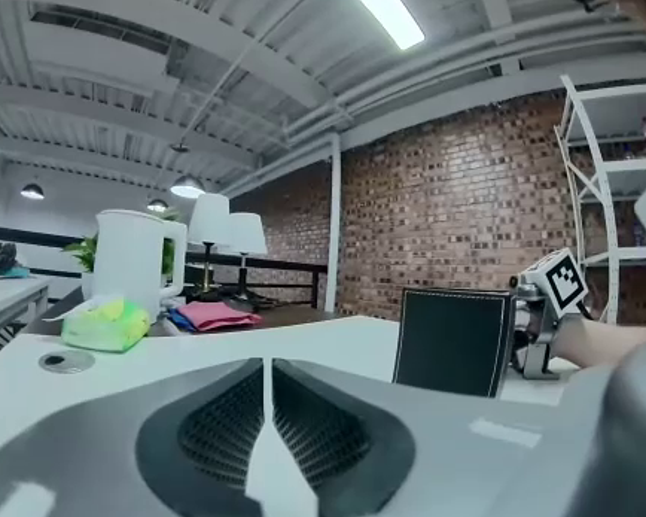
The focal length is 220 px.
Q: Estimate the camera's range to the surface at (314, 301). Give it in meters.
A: 2.538 meters
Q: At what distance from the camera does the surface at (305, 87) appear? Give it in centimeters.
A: 204.6 centimeters
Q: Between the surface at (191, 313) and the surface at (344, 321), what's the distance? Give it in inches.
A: 16.2 inches
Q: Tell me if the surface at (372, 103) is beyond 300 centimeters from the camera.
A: No
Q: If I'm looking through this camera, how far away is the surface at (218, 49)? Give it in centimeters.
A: 138.1 centimeters
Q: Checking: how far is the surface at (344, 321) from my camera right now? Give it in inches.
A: 25.4 inches
